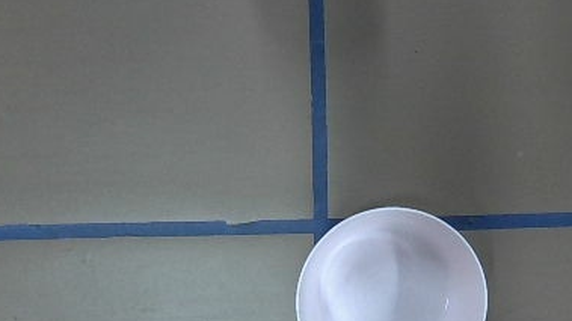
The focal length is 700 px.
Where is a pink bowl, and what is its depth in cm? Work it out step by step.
Position in the image: (391, 300)
Edge pixels: (296, 302), (488, 302)
Size in pixels = 488 − 296 = 192 px
True size ≈ 12.1 cm
Distance = focal length × true size / size in pixels = 700 × 12.1 / 192 = 44.1 cm
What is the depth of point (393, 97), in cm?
46.6
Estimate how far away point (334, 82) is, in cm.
46.4
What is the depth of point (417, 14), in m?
0.461
